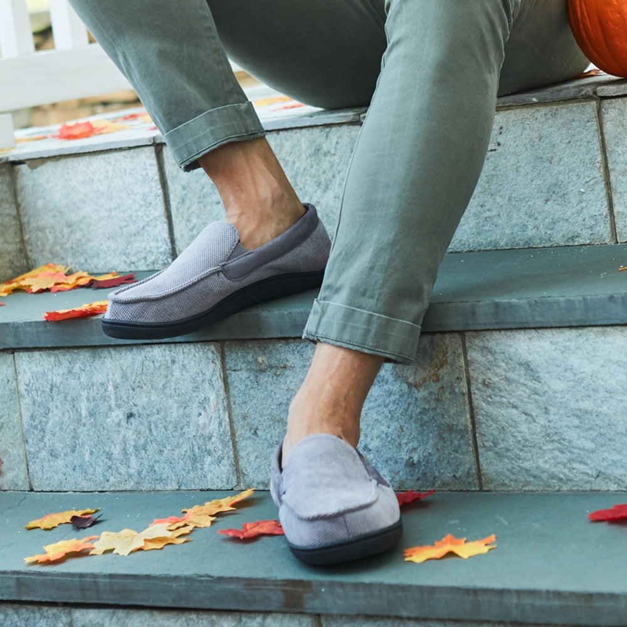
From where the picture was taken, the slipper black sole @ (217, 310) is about 5ft away.
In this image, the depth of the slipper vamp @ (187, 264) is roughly 5ft.
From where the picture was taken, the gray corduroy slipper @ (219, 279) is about 5ft away.
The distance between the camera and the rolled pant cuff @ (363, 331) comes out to 5ft.
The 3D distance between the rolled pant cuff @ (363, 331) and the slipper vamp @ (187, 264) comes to 1ft.
